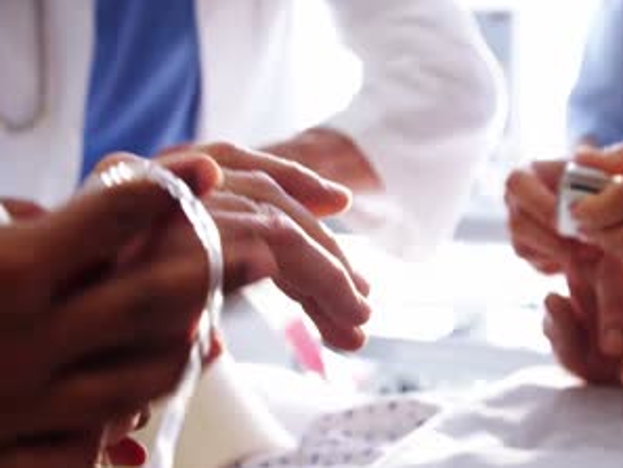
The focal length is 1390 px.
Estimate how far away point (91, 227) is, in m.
0.522
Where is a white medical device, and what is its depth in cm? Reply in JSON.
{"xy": [577, 192], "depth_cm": 89.6}
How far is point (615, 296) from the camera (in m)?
0.930
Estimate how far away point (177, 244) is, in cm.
54.1
